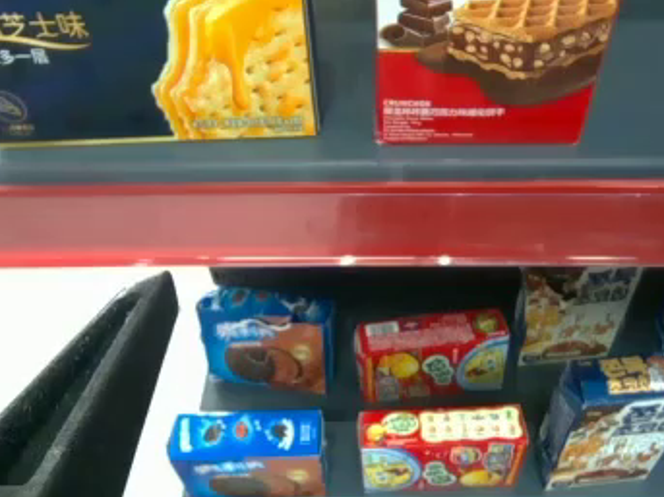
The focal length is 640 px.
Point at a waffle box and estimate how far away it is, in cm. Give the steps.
Location: (490, 45)
Opposite edges: (378, 62), (601, 62)
Apparent size = 601 - 378 = 223 px
True size ~ 9.0 cm
Depth = focal length * true size / apparent size = 640 * 9.0 / 223 = 25.8 cm
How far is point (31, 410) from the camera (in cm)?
8.8
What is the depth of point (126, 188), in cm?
28.2
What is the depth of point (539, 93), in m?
0.269
